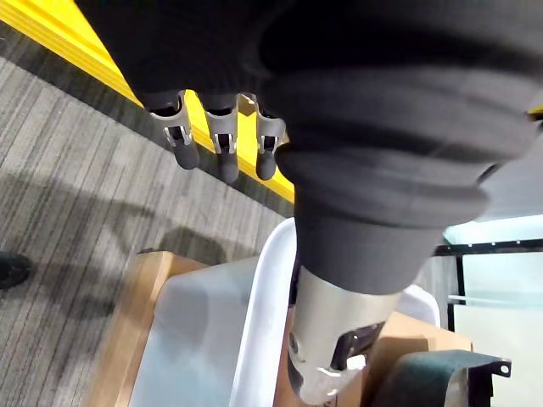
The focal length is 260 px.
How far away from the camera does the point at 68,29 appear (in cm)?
37.9

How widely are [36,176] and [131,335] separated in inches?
13.70

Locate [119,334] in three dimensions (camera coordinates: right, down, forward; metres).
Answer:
(-0.319, 0.247, 0.522)

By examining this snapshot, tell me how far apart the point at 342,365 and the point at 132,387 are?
19.37 inches

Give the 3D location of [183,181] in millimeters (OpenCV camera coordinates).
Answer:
(-244, -80, 669)

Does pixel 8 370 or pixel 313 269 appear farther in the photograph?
pixel 8 370

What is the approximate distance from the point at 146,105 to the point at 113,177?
540mm

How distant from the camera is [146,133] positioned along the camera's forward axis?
624 millimetres

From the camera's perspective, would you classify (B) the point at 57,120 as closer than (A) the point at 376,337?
No

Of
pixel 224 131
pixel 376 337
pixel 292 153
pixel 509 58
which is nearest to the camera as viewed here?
pixel 509 58

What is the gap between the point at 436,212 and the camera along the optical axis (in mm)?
65

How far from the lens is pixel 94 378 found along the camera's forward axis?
0.494 m

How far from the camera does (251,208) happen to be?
0.808 metres

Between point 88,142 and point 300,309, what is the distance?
0.626 m

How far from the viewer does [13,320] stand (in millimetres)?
433

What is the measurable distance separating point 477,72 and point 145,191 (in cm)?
65.7

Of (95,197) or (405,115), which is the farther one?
(95,197)

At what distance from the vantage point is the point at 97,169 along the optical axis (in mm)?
547

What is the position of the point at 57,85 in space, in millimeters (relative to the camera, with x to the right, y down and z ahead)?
(-444, -258, 517)

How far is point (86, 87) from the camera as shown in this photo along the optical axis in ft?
1.810

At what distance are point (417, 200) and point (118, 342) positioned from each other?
2.066 feet

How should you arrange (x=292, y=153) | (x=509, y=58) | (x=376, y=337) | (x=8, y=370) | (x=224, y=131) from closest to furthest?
(x=509, y=58), (x=292, y=153), (x=376, y=337), (x=224, y=131), (x=8, y=370)

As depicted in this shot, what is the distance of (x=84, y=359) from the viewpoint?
19.24 inches
